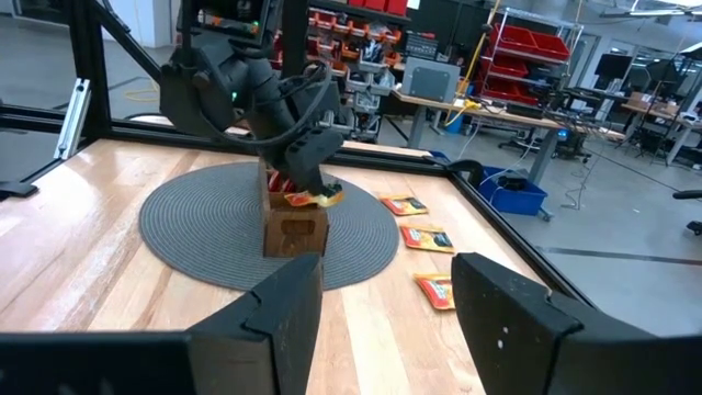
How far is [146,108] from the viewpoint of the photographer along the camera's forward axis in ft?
9.451

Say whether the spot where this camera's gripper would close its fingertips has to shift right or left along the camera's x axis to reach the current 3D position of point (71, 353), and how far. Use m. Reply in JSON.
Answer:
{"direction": "left", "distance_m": 0.038}

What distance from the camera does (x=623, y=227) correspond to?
2.714m

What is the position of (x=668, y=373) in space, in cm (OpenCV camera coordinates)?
(3.7, 2.1, 4.1)

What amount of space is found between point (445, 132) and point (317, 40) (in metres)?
2.294

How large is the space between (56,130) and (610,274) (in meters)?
2.563

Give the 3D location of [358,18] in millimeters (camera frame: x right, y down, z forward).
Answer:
(26, -1019, 2016)

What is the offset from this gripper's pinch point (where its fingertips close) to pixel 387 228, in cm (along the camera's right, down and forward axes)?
(4.3, 3.2, 44.4)

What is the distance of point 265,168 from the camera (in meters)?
0.536

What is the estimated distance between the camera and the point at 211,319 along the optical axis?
0.062 metres

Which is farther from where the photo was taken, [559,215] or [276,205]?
[559,215]

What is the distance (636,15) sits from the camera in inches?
158.82

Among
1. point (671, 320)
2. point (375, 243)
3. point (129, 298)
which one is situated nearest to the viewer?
point (129, 298)

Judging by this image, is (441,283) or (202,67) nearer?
(202,67)

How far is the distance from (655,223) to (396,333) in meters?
3.575

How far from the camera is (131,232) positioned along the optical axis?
0.428 m

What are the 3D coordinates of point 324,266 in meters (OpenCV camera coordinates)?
(-0.037, 0.086, 0.441)

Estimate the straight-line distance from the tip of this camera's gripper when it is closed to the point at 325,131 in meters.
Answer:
0.253

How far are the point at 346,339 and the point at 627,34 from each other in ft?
17.718

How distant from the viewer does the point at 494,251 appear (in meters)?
0.553

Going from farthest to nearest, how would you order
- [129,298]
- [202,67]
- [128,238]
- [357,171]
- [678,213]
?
[678,213], [357,171], [128,238], [129,298], [202,67]

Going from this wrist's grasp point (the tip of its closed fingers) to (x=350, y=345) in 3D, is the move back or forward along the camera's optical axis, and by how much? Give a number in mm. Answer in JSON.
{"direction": "forward", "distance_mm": 232}

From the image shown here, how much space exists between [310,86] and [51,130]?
0.542 meters

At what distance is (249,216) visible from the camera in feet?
1.663

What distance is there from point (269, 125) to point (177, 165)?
325 mm

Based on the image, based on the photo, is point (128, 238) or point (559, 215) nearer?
point (128, 238)

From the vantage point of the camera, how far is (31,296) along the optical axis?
0.320 m
